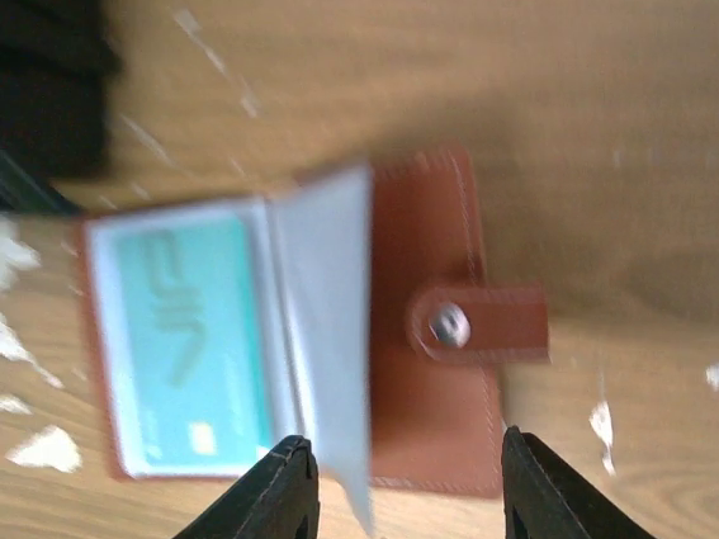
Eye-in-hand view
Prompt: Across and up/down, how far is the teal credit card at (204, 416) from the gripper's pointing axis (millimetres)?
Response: 72 left, 45 down

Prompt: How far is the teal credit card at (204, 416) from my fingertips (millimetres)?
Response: 107

